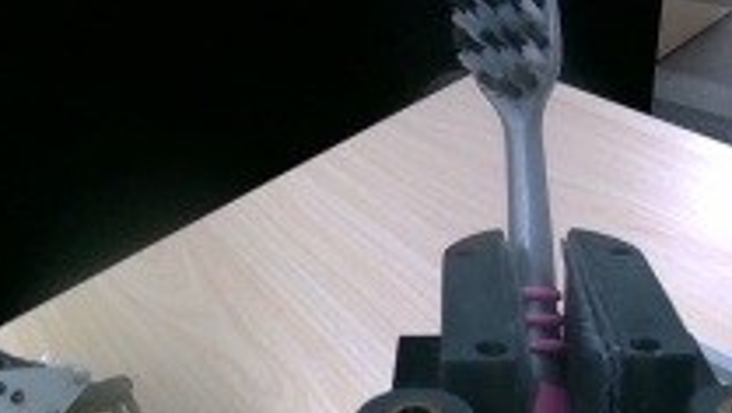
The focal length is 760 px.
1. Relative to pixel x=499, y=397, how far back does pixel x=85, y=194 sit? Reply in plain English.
It's 110.2 cm deeper.
